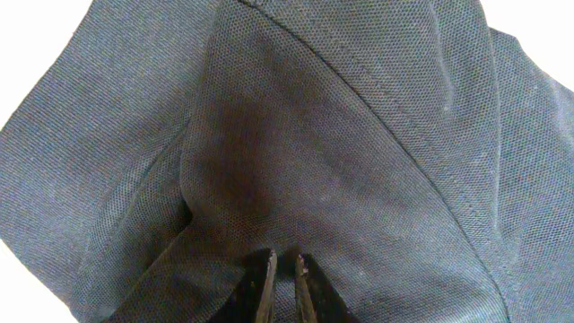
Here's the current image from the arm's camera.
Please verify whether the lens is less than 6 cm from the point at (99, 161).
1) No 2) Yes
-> 1) No
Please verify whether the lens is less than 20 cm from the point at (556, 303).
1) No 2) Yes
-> 2) Yes
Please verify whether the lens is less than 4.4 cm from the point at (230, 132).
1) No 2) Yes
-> 1) No
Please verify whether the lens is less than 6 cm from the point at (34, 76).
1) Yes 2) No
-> 2) No
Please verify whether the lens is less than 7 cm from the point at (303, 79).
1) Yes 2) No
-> 2) No
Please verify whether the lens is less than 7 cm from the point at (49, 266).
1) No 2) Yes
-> 1) No
